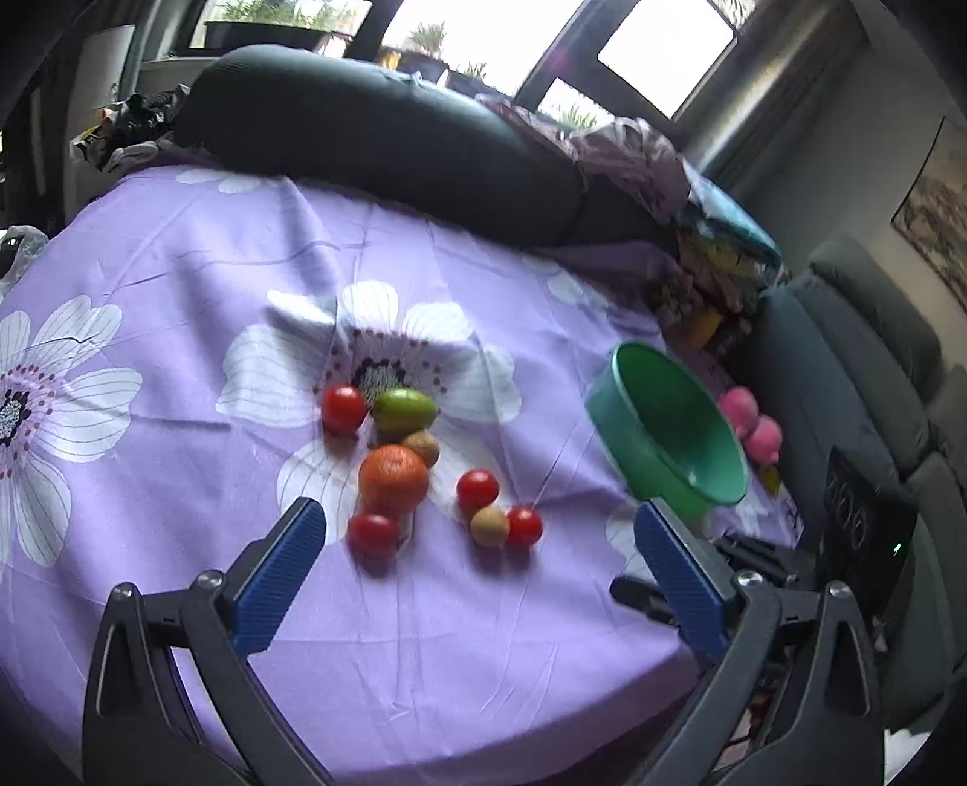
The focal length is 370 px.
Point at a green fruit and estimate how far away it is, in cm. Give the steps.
Location: (404, 410)
Edge pixels: (371, 411), (437, 411)
Apparent size = 437 − 371 = 66 px
Actual size ≈ 4.7 cm
Distance = focal length × actual size ÷ apparent size = 370 × 4.7 ÷ 66 = 26.3 cm
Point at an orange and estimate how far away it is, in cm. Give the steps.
Location: (394, 479)
Edge pixels: (393, 444), (393, 516)
Apparent size = 516 − 444 = 72 px
Actual size ≈ 4.2 cm
Distance = focal length × actual size ÷ apparent size = 370 × 4.2 ÷ 72 = 21.6 cm
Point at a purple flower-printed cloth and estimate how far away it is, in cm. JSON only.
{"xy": [173, 339], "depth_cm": 19.6}
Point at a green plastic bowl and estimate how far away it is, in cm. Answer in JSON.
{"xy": [683, 446], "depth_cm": 40.5}
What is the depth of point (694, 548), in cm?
8.0
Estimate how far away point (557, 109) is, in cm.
101.2
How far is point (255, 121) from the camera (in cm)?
36.7
